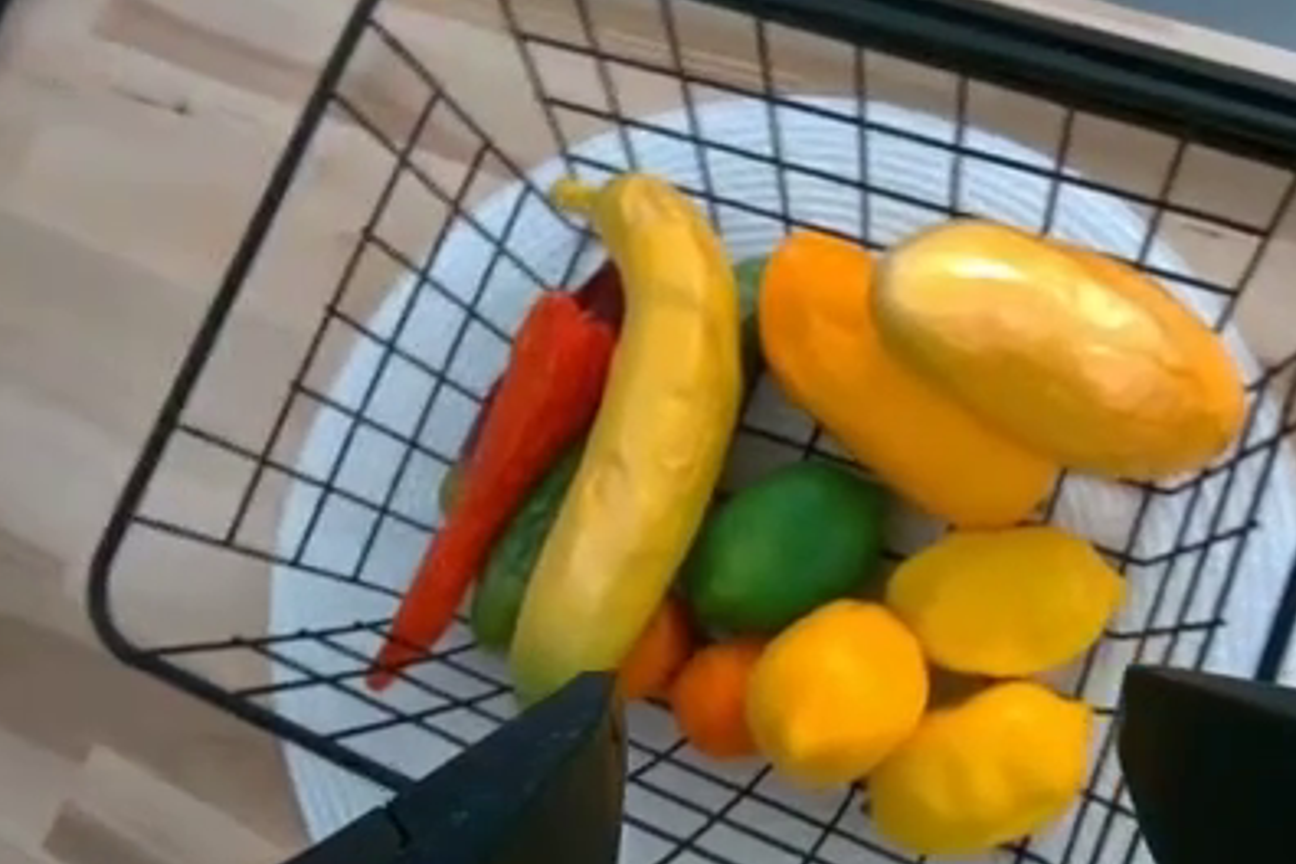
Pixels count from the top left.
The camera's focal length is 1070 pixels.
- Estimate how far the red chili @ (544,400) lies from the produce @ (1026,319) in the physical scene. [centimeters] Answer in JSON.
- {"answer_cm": 15.3}
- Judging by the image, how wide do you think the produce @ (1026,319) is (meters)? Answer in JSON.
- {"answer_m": 0.050}
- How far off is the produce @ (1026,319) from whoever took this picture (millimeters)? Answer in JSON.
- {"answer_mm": 265}
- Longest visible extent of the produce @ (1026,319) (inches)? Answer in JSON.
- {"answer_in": 4.2}
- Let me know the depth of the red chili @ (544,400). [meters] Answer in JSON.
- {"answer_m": 0.336}
